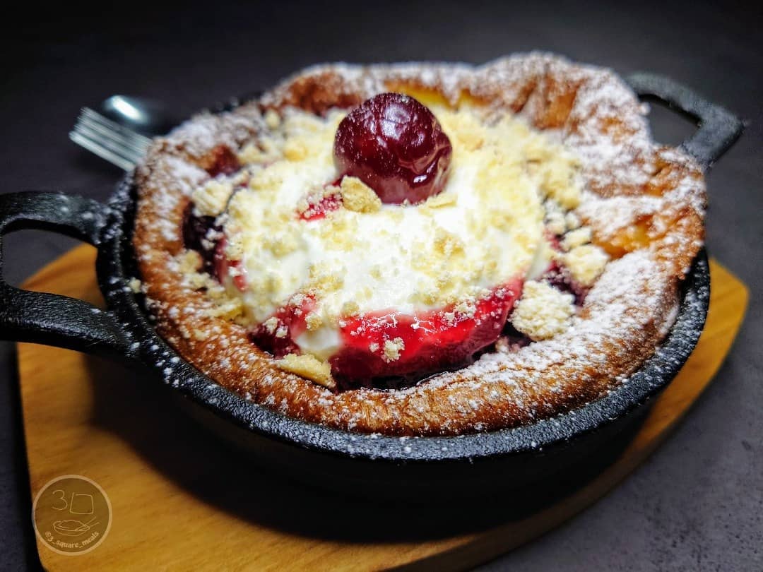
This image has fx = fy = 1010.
the cherry located at <394, 148> physical width: 3 centimetres
real length of the dessert in skillet: 13 centimetres
closer to camera (the dessert in skillet vs the fork): the dessert in skillet
